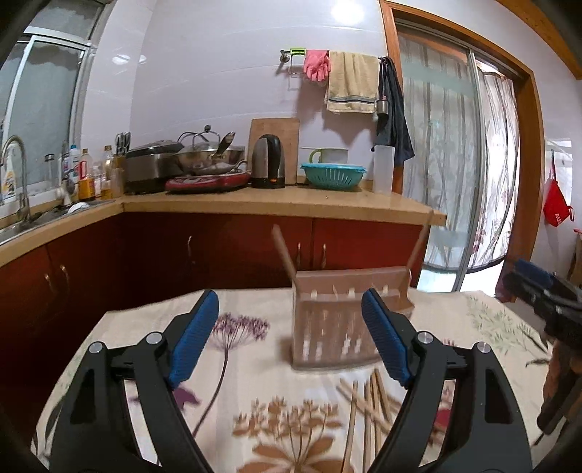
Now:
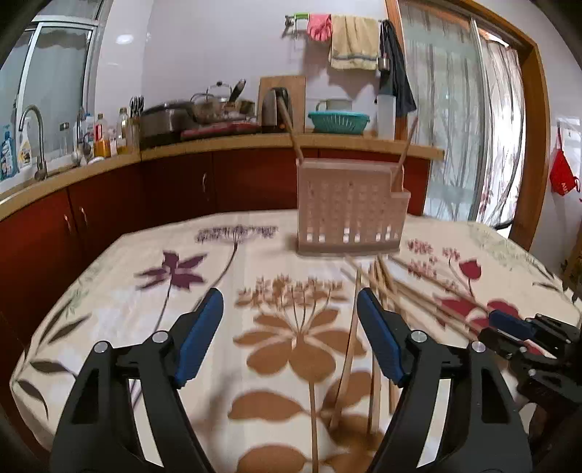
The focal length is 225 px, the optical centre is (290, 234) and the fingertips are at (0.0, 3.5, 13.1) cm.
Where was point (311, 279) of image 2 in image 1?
[306, 403]
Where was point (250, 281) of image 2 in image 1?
[245, 405]
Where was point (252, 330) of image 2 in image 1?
[252, 461]
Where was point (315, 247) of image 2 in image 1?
[311, 364]
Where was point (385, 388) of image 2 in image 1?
out of view
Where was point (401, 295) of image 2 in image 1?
[394, 415]
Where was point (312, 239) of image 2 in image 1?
[308, 356]
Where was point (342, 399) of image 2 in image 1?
out of view
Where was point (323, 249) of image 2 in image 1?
[318, 364]
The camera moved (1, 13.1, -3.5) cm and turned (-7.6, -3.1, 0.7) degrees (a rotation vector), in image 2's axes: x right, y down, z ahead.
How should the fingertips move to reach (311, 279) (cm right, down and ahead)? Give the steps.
In image 1: (306, 403)
Lens distortion: too large to triangulate
Depth by eye ≈ 30.3 cm
Right of the camera = (x - centre x) * depth / focal length = (311 - 290) * 30.3 / 225 = 2.8 cm
Down from the camera = (y - centre y) * depth / focal length = (279 - 234) * 30.3 / 225 = 6.1 cm
Offset = (right, down, depth) - fingertips = (2.8, 6.1, 30.3) - (0.0, 3.5, 13.1) = (2.8, 2.6, 17.2) cm
Is that point where the fingertips would close? no
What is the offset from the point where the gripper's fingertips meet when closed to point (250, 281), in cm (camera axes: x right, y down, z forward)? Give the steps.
In image 1: (245, 405)
Lens distortion: too large to triangulate
Depth by eye ≈ 29.7 cm
Right of the camera ≈ -5.5 cm
Down from the camera ≈ 6.4 cm
Offset = (right, down, depth) - fingertips = (-5.5, 6.4, 29.7) - (0.0, 3.5, 13.1) = (-5.5, 2.9, 16.6) cm
Is that point where the fingertips would close? no
